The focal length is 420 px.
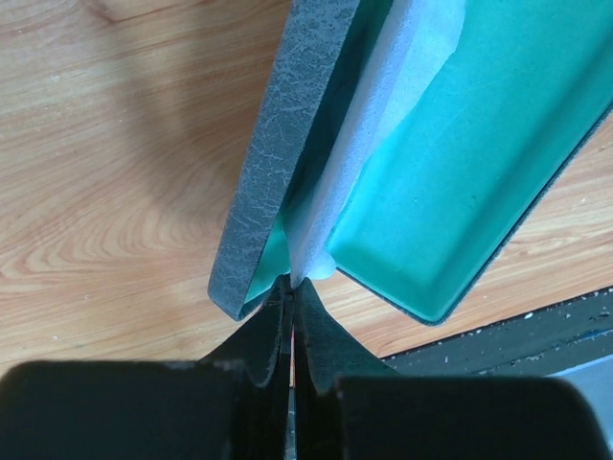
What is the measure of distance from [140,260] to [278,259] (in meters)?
0.081

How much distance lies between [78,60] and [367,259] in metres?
0.141

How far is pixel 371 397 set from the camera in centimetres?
3.2

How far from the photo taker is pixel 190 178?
17.2 cm

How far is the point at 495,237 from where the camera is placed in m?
0.166

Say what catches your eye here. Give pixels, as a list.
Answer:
- pale white-blue cloth (382, 126)

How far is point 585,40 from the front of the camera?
0.132m

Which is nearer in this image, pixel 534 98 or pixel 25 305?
pixel 534 98

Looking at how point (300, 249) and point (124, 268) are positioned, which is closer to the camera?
point (300, 249)

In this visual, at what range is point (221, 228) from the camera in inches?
7.61

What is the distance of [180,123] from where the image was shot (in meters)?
0.156

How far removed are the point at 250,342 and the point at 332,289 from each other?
0.161 m

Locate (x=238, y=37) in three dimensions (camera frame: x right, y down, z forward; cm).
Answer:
(-2.4, -6.6, 14.2)

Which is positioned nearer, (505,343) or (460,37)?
(460,37)

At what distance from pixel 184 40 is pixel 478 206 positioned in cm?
12.7

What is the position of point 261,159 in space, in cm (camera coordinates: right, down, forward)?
(-1.3, -2.0, 11.7)

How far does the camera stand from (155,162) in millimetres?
163

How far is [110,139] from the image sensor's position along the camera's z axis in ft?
0.501
